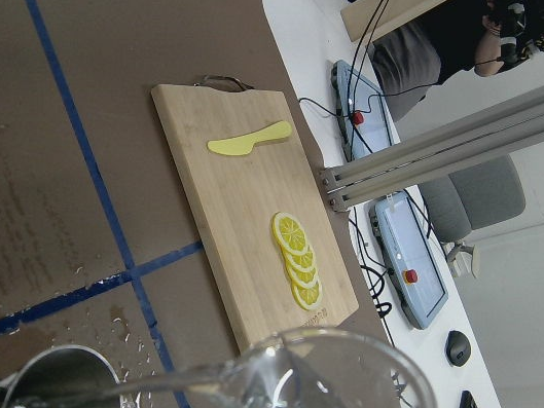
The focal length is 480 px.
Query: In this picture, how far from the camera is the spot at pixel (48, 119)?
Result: 40.4 cm, roughly.
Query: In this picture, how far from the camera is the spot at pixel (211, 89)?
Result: 55.8 cm, roughly.
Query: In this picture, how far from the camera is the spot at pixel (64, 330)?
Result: 36.0 cm, roughly.
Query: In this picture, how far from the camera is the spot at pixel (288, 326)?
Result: 53.8 cm, roughly.
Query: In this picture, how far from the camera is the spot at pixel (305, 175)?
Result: 66.6 cm, roughly.
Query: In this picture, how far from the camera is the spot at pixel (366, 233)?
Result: 101.9 cm, roughly.
